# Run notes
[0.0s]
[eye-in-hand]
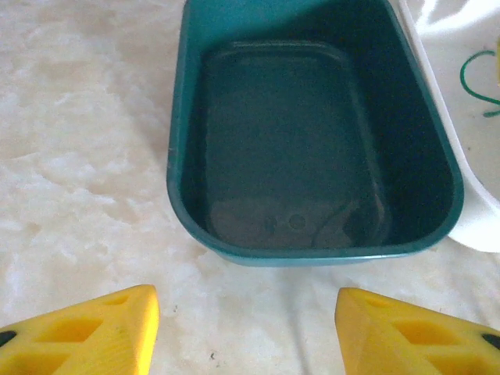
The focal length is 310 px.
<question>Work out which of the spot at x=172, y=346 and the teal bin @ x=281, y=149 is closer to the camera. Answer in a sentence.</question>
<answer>Weighing the spot at x=172, y=346 against the teal bin @ x=281, y=149 for camera distance, the nearer is the spot at x=172, y=346.</answer>
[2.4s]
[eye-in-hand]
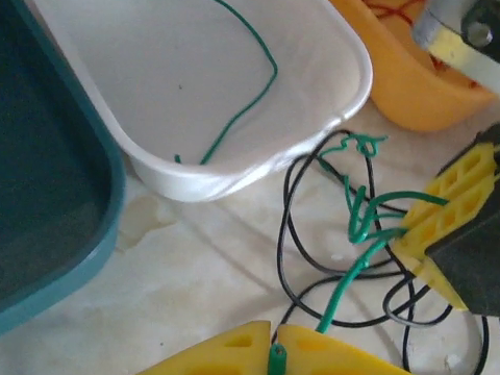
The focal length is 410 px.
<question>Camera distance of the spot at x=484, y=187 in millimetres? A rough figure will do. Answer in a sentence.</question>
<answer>Seen from the camera, the spot at x=484, y=187 lies at a depth of 144 millimeters.</answer>
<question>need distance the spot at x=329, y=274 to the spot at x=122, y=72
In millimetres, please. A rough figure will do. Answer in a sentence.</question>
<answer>The spot at x=122, y=72 lies at a distance from the spot at x=329, y=274 of about 199 millimeters.</answer>
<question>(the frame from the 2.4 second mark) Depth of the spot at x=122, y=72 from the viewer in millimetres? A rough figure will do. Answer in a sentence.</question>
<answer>The picture puts the spot at x=122, y=72 at a depth of 294 millimeters.</answer>
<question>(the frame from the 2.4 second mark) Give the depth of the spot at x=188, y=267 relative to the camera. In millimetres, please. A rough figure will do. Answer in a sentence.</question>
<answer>Along the camera's viewing axis, the spot at x=188, y=267 is 244 millimeters out.</answer>
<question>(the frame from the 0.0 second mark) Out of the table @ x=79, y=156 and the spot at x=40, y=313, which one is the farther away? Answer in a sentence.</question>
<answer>Ranking the table @ x=79, y=156 and the spot at x=40, y=313 by depth, the farther comes out as the table @ x=79, y=156.</answer>
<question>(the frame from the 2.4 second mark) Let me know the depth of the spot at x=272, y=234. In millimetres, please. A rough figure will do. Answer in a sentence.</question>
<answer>From the lens, the spot at x=272, y=234 is about 261 millimeters away.</answer>
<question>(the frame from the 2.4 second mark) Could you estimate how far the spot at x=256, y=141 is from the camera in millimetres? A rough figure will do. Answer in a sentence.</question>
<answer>The spot at x=256, y=141 lies at roughly 287 millimeters from the camera.</answer>
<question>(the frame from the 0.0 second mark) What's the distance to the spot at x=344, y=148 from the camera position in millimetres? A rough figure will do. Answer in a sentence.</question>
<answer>Looking through the camera, the spot at x=344, y=148 is about 250 millimeters away.</answer>
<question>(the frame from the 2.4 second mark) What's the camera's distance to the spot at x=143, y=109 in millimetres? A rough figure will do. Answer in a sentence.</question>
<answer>The picture puts the spot at x=143, y=109 at a depth of 283 millimeters.</answer>
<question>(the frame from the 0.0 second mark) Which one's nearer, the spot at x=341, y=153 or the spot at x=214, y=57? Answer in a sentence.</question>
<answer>In the depth comparison of the spot at x=341, y=153 and the spot at x=214, y=57, the closer one is the spot at x=341, y=153.</answer>
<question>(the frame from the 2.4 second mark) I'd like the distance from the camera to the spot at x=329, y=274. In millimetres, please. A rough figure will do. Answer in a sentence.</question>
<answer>As far as I can tell, the spot at x=329, y=274 is 255 millimeters from the camera.</answer>
